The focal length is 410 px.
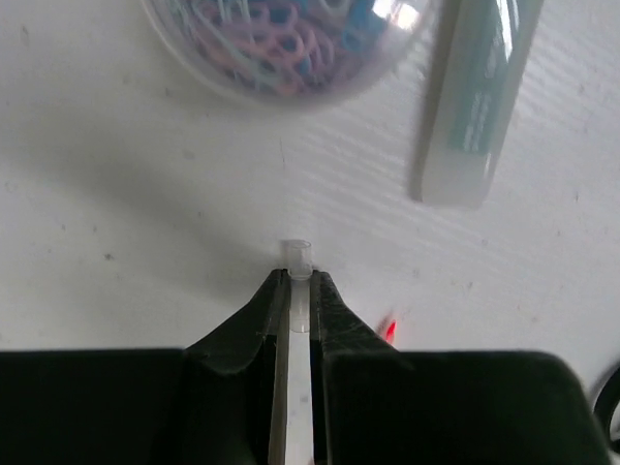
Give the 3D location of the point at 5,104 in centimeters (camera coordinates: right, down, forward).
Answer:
(-9.5, -4.0, 12.8)

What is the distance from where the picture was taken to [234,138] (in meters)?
0.134

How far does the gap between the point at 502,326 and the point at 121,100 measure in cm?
16.5

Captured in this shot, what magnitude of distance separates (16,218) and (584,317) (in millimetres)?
222

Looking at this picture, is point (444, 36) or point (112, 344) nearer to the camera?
point (444, 36)

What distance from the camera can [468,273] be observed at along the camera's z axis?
155mm

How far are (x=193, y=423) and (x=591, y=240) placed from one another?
0.546 feet

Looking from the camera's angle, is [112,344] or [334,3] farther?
[112,344]

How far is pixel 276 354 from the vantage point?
0.081 m

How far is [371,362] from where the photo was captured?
1.31 inches

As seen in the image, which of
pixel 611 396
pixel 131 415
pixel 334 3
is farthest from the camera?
pixel 611 396

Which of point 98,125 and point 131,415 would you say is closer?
point 131,415

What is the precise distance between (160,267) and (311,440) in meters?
0.103

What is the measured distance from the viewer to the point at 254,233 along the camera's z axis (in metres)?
0.146

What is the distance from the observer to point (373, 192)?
0.143 m

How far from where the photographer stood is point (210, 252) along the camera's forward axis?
148 mm

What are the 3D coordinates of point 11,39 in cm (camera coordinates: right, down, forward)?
(-8.9, -5.7, 12.2)

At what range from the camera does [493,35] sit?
0.115m

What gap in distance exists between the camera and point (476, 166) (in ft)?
0.430

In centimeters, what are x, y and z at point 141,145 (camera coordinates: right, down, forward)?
(-5.6, -2.9, 13.4)

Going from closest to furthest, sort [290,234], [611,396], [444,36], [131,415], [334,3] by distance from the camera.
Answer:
[131,415]
[334,3]
[444,36]
[290,234]
[611,396]

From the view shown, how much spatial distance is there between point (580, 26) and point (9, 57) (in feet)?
0.585
